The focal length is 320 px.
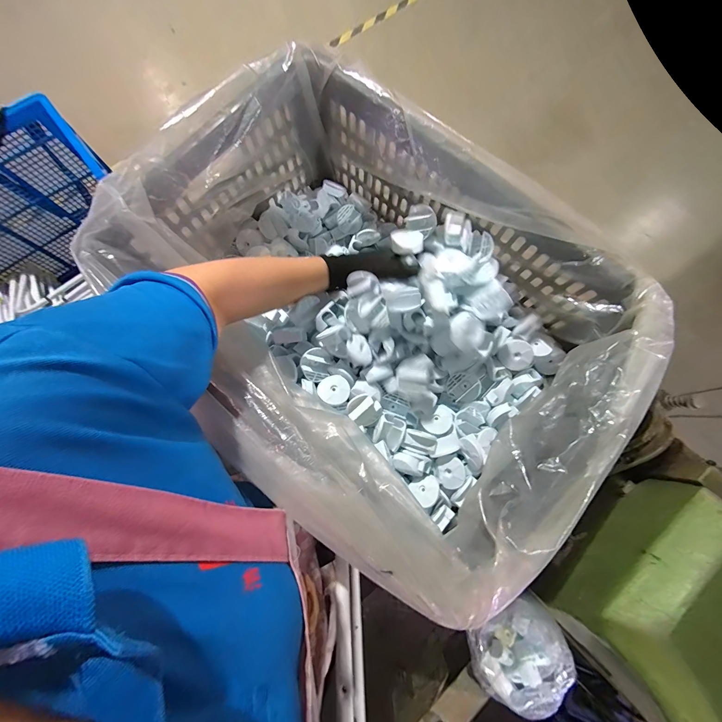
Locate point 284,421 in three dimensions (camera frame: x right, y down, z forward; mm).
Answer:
(-84, 67, 349)

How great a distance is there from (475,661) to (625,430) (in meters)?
0.346

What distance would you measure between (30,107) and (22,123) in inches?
2.01

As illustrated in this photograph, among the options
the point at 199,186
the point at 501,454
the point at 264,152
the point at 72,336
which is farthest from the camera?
the point at 264,152

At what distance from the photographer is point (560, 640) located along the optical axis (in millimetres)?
393

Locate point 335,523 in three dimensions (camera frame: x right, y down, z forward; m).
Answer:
(-0.025, 0.163, 0.318)

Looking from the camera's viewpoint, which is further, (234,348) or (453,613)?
(234,348)

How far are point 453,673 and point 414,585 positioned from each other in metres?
0.259

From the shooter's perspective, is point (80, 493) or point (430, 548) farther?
point (430, 548)

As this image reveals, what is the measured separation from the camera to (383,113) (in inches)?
16.84

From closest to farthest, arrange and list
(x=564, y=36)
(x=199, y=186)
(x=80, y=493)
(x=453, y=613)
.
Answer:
(x=80, y=493)
(x=453, y=613)
(x=199, y=186)
(x=564, y=36)

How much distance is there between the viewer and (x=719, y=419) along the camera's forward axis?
4.814ft

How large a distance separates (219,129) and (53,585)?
49.7cm

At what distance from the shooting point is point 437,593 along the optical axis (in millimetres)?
296

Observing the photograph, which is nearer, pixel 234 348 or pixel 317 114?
pixel 234 348

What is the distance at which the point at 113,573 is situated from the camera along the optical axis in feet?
0.489

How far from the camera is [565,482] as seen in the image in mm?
319

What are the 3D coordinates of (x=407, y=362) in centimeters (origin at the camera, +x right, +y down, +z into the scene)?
(6.7, 0.2, 45.6)

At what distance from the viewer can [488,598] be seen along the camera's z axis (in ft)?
0.930

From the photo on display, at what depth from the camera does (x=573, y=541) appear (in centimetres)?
39.7

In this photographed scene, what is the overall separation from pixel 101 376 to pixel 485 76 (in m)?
2.817

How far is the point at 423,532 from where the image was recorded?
0.313m

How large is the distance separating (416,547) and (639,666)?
0.187m
